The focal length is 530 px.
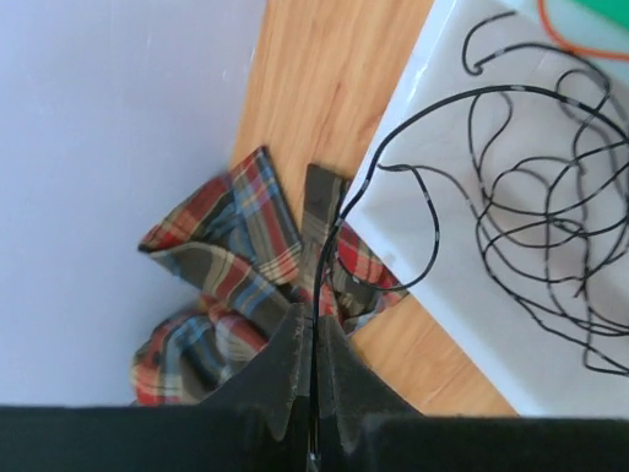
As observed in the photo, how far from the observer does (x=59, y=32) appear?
0.315 metres

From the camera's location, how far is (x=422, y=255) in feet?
0.750

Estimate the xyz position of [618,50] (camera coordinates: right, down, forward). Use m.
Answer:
(0.082, -0.050, 0.142)

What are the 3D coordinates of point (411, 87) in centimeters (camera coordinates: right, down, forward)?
(3.6, -5.6, 20.0)

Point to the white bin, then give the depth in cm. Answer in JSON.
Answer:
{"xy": [451, 319], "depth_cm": 21.1}

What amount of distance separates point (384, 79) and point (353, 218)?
0.113 m

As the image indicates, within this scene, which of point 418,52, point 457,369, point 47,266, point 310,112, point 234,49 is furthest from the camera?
point 47,266

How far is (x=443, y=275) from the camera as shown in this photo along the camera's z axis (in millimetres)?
223

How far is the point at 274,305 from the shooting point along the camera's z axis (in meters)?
0.404

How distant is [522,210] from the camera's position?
0.256 meters

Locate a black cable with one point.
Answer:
[325,259]

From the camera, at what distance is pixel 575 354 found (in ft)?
0.689

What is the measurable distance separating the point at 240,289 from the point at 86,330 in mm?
175

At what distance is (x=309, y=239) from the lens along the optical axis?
1.239 ft

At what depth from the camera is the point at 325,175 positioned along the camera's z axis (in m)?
0.359

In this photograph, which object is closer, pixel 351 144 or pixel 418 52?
pixel 418 52

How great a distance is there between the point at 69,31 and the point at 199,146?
0.137 m

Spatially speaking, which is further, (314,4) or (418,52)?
(314,4)

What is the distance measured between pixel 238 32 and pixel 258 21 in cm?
1.7
